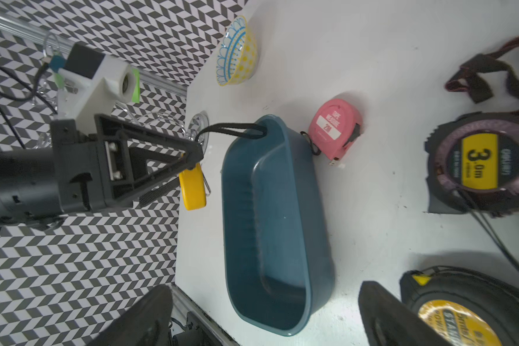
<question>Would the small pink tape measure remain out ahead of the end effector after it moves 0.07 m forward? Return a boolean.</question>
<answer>true</answer>
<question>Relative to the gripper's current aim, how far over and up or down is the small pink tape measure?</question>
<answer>right: 0.090 m / up: 0.032 m</answer>
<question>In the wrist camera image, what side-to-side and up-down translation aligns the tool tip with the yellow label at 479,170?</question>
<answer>right: 0.139 m / up: 0.036 m</answer>
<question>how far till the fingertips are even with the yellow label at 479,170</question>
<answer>approximately 0.051 m</answer>
